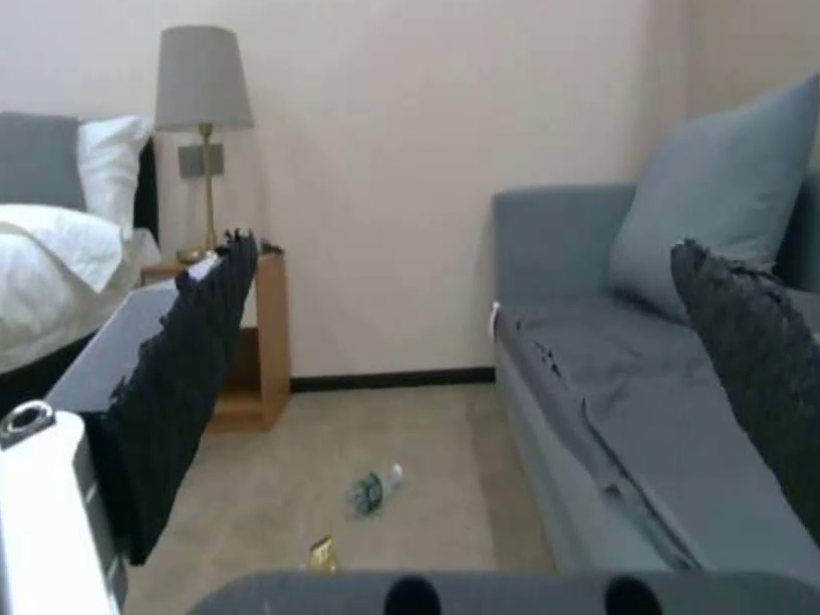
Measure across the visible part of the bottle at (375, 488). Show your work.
True size: about 15.9 cm
Opposite edges: (352, 504), (402, 472)
Size in pixels = sqrt((402 - 352)^2 + (504 - 472)^2) = 59 px
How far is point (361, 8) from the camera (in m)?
1.844
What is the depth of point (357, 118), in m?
1.887
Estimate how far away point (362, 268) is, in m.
1.928
